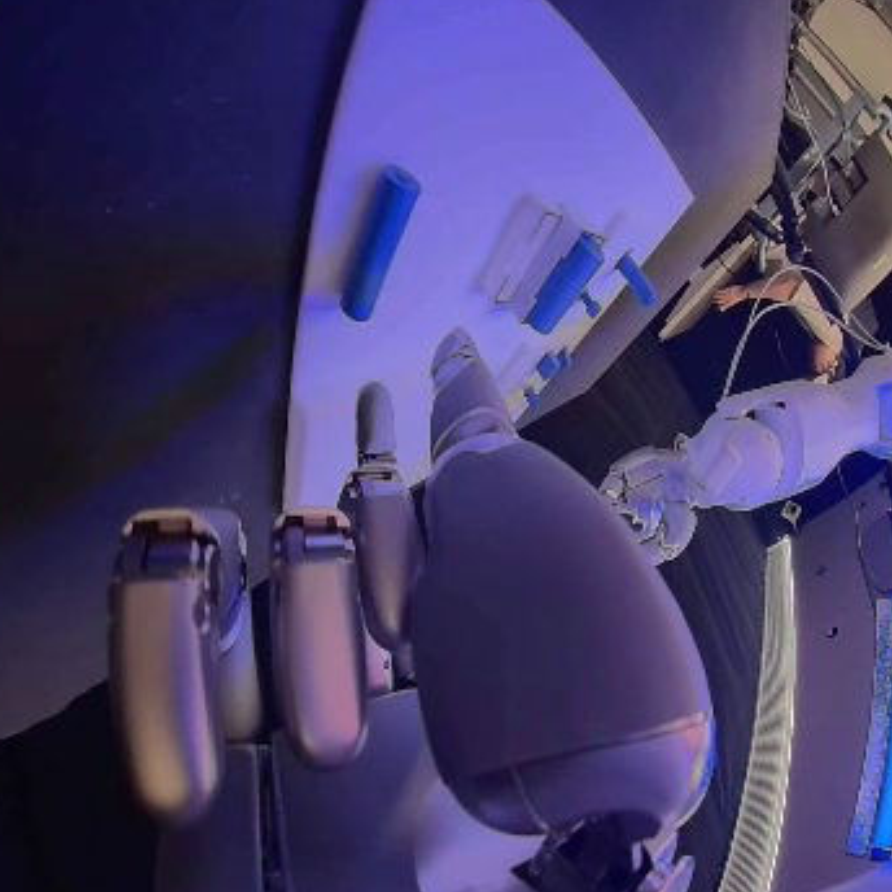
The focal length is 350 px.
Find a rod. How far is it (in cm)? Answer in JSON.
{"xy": [377, 242], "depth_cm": 10.7}
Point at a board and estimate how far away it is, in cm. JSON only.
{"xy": [460, 120], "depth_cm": 9.9}
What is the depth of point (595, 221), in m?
0.21
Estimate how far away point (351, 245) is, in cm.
11.7
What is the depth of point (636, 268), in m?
0.26
